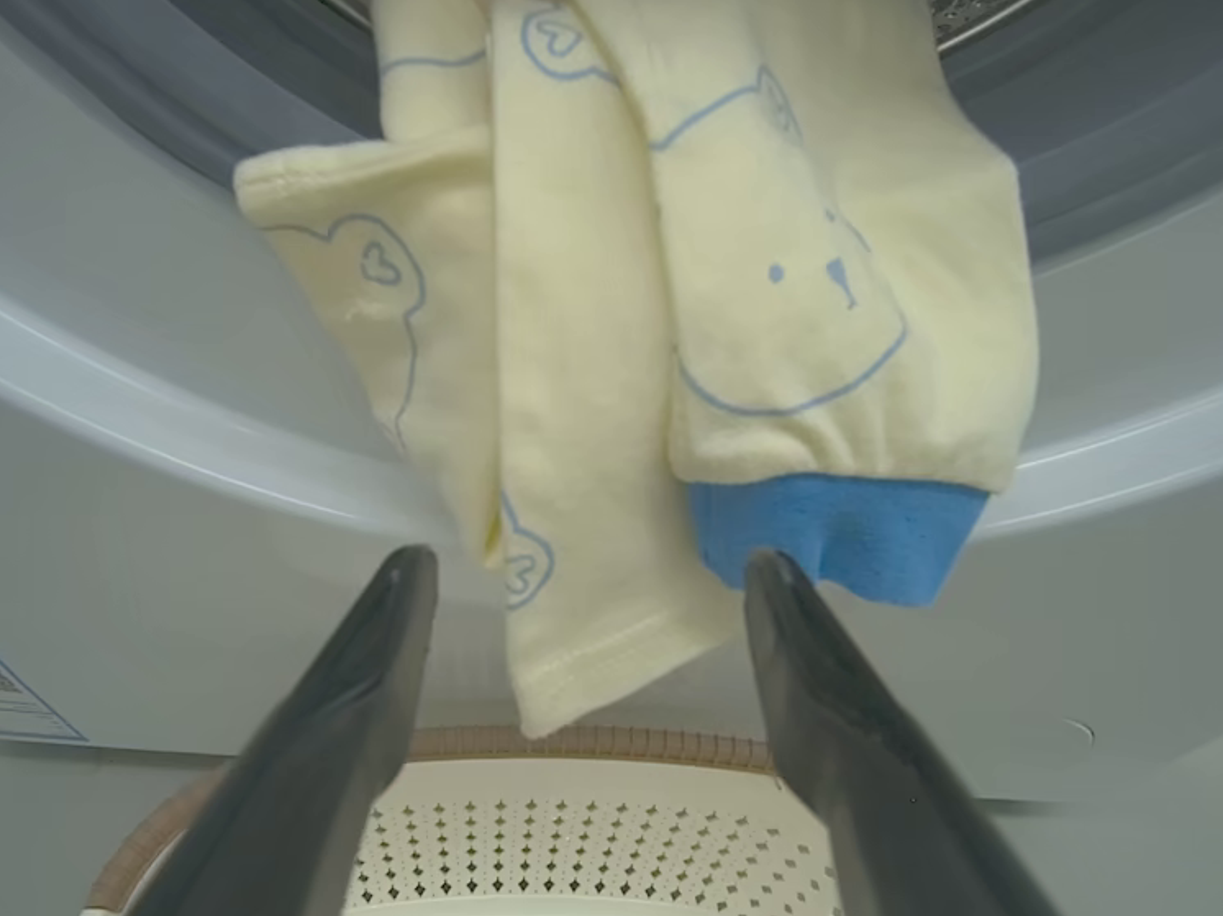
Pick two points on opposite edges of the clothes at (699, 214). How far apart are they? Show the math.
Actual span: about 15.1 cm
Edges: (367, 394), (944, 82)
Span in pixels = sqrt((944 - 367)^2 + (394 - 82)^2) = 656 px
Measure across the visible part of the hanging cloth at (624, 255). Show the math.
Actual span: about 15.1 cm
Edges: (368, 393), (946, 83)
Span in pixels = sqrt((946 - 368)^2 + (393 - 83)^2) = 656 px
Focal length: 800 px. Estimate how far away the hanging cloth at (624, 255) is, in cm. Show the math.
Depth = focal length * actual span / span in pixels = 800 * 15.1 / 656 = 18.4 cm
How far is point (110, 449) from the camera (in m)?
0.210
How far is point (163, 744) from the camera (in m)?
0.383
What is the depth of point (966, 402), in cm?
16.3
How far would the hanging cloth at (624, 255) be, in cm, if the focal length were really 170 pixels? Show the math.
Depth = focal length * actual span / span in pixels = 170 * 15.1 / 656 = 3.9 cm
